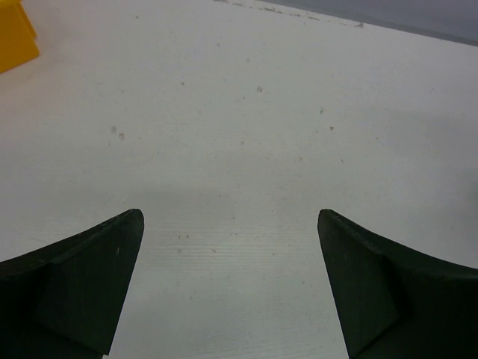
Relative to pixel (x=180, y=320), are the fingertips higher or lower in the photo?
higher
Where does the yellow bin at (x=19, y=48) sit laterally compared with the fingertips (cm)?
22 to the left
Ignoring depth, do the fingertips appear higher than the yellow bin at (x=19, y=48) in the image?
no
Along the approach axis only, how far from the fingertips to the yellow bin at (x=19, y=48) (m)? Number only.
0.22
